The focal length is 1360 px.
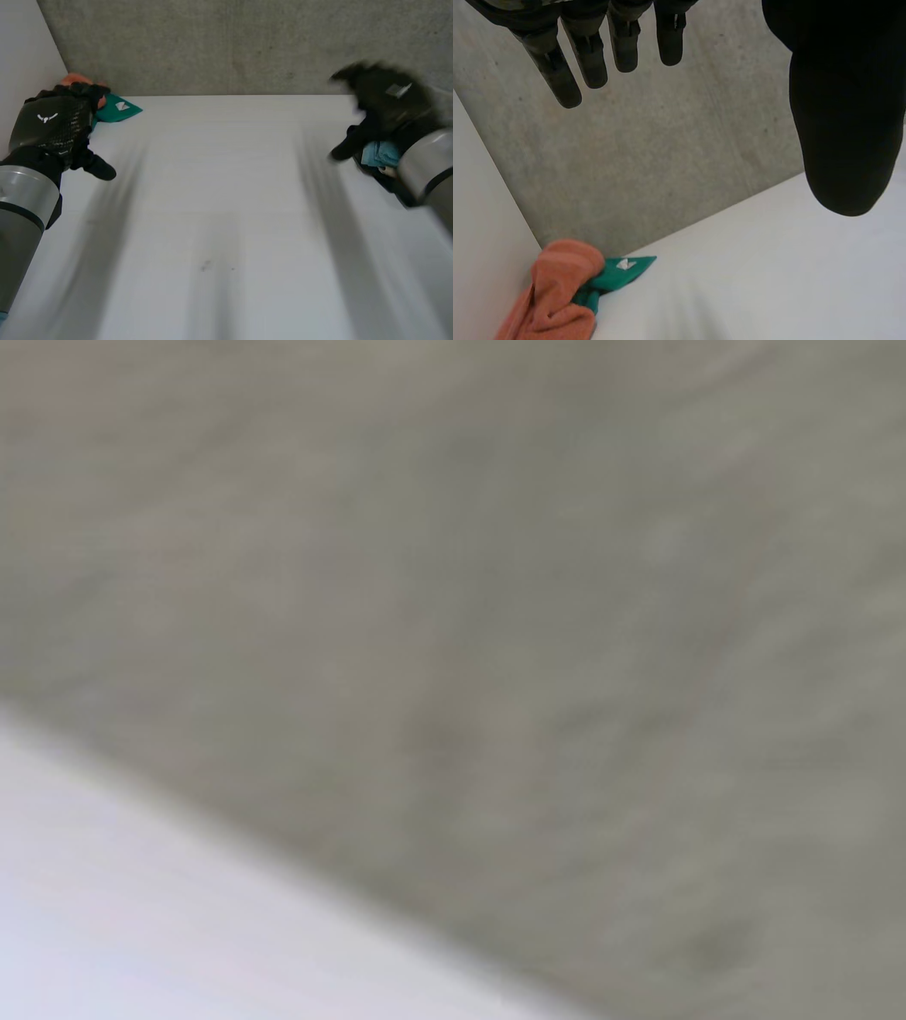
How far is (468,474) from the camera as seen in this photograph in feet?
2.390

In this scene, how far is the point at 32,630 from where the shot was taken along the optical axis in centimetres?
83.1

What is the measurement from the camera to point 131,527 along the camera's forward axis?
803 mm

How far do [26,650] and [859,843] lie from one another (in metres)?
0.500

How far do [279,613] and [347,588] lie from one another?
4.4 cm

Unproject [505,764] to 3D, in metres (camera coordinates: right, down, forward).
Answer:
(0.029, 0.045, 0.731)

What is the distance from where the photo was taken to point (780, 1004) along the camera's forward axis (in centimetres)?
68.6

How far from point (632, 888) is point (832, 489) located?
0.230m

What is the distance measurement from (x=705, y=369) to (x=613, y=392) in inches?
1.95

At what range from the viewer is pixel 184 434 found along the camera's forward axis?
2.585 feet

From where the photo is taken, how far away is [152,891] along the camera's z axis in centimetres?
68.8

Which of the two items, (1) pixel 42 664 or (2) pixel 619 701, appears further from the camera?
(1) pixel 42 664

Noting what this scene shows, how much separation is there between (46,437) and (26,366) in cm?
4.5

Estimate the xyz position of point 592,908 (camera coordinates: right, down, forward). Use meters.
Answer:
(0.074, 0.122, 0.719)

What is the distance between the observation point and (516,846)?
73.2cm

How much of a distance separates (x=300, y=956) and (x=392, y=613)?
0.630 feet

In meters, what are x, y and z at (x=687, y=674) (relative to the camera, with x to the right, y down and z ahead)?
(0.122, -0.003, 0.693)

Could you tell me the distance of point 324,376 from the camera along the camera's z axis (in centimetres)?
75.4

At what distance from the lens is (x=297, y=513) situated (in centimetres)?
76.5
